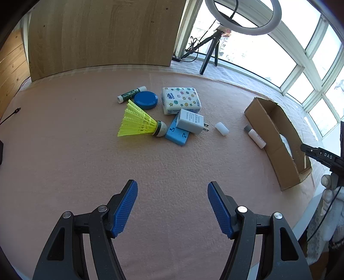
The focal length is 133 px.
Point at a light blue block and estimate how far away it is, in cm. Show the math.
Position in the image: (177, 135)
Edges: (170, 125), (188, 135)
Apparent span = √((188 − 170)² + (135 − 125)²) = 21 px
Physical span ≈ 3.8 cm
Depth = focal length × physical span / apparent span = 133 × 3.8 / 21 = 24.1 cm
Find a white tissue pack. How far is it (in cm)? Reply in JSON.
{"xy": [181, 99], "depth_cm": 24.5}
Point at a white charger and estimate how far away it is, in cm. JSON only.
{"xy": [190, 122], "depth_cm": 22.9}
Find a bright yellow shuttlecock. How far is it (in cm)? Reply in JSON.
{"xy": [139, 124], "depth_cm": 19.0}
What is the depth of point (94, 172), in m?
0.172
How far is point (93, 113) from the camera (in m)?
0.224
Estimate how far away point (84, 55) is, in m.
0.270
